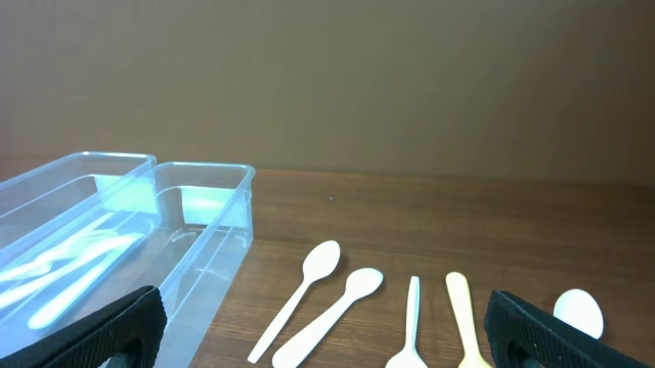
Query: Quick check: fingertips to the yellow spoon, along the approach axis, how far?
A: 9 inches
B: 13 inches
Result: A
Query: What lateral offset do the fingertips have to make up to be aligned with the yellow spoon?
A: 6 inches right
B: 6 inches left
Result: A
